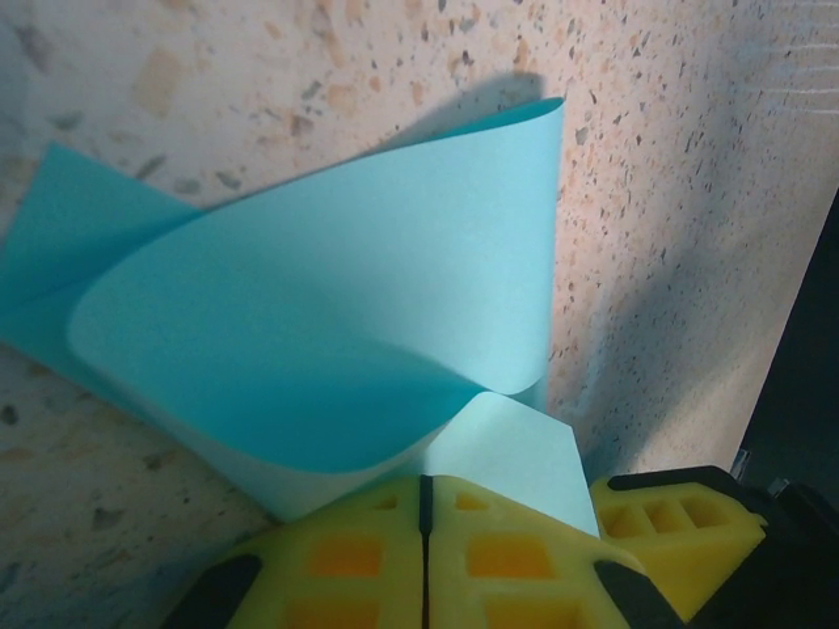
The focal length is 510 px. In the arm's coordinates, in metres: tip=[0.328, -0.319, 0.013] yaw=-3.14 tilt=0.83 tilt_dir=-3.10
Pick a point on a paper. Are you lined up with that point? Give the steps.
Paper: at (319, 330)
Spot straight below the gripper: (414, 492)
Offset right in the image ~ -0.018 m
Offset up in the image ~ 0.042 m
Image right, in the arm's axes = (cos(yaw), sin(yaw)) = (cos(-3.14), sin(-3.14)) = (-1.000, -0.002)
Image up, in the arm's axes = (-sin(yaw), cos(yaw)) = (0.002, -1.000)
Move = offset right * image right + offset up * image up = -0.018 * (-1.000, -0.002) + 0.042 * (0.002, -1.000) = (0.018, -0.042) m
New position = tip + move = (0.328, -0.319) + (0.018, -0.042) = (0.346, -0.361) m
Distance to move = sqrt(0.018**2 + (-0.042)**2) = 0.046 m
Lined up (within 0.02 m)? 0.046 >= 0.02, so no
